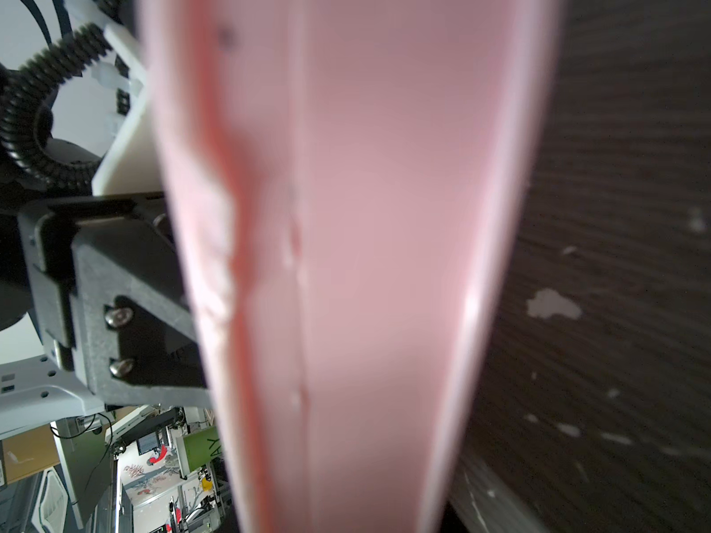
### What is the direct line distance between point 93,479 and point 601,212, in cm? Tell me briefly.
The 3D distance between point 93,479 and point 601,212 comes to 114 centimeters.

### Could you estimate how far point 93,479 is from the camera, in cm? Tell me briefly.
Along the camera's viewing axis, point 93,479 is 76 centimeters out.

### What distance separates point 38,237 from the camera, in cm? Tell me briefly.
The camera sees point 38,237 at a depth of 9 centimeters.

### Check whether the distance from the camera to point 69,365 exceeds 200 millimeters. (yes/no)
No

